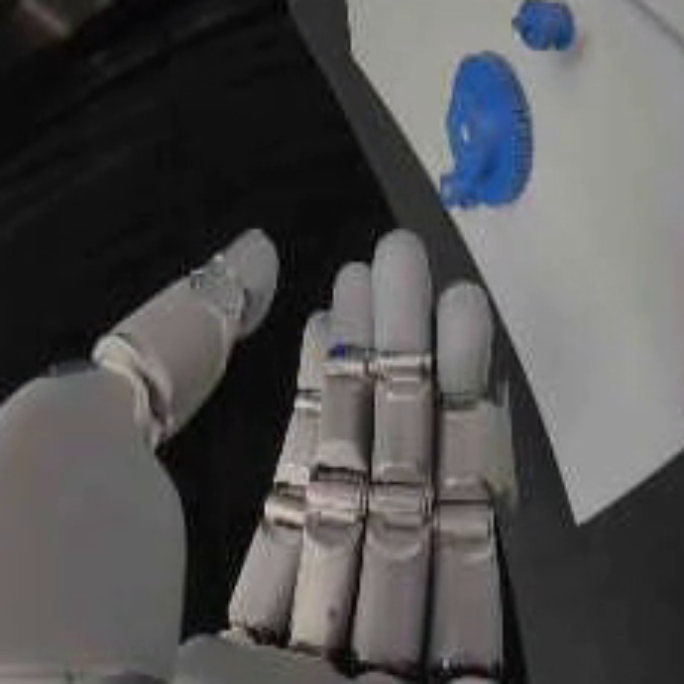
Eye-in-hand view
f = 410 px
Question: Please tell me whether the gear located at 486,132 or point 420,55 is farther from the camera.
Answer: point 420,55

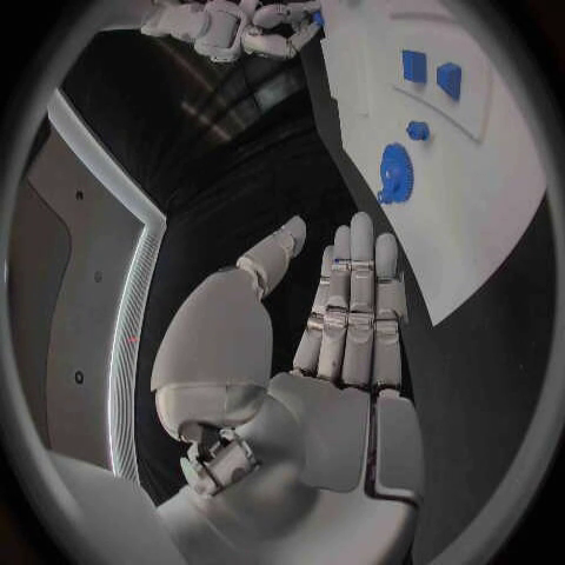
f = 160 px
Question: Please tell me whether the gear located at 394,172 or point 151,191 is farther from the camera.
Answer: point 151,191

